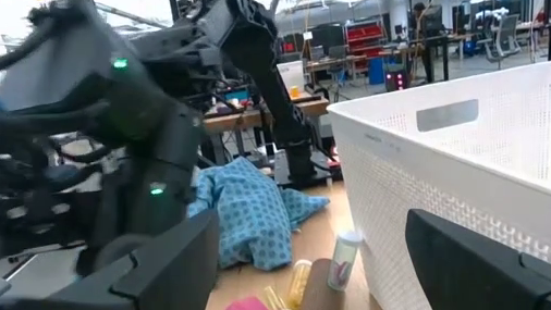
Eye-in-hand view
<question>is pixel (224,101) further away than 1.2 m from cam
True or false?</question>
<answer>True.</answer>
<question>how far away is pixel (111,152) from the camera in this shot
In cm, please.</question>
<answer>23.0 cm.</answer>
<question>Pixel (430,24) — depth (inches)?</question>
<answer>203.0 in.</answer>
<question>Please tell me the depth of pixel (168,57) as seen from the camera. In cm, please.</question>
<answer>25.4 cm.</answer>
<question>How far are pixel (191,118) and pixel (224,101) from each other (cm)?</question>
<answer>214.7 cm.</answer>
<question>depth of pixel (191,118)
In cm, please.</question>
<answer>25.3 cm.</answer>
